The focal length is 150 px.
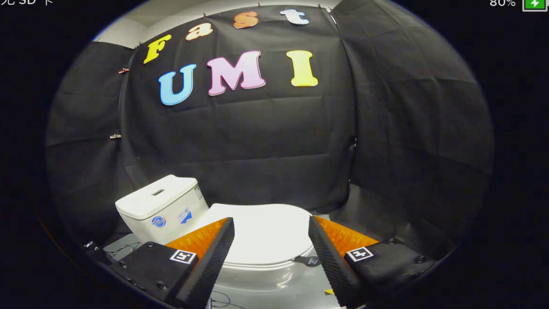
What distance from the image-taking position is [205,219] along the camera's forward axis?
564mm

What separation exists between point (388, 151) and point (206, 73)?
1255mm

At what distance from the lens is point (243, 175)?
3.327ft

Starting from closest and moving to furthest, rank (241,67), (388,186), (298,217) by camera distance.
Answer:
(298,217) → (388,186) → (241,67)

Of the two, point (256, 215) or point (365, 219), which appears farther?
point (365, 219)

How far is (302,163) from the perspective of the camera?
1001 mm

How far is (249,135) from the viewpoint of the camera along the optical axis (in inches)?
37.06

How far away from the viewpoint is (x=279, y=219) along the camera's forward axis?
56.4cm

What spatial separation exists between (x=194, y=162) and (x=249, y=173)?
16.28 inches

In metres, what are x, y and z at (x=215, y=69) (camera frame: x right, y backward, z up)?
(-0.392, -0.816, 0.648)

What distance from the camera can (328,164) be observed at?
100.9cm

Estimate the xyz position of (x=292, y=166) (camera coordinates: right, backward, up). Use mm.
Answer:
(121, -1004, -92)

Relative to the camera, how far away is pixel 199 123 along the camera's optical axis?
91.0 centimetres

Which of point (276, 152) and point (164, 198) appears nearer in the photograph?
point (164, 198)

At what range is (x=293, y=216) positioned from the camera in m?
0.571

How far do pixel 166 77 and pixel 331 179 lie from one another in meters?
1.535

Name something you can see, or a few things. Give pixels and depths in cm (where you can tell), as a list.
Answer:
- closed toilet lid (268, 231)
- cistern (161, 205): 38.5 cm

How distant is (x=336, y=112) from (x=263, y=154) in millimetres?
578
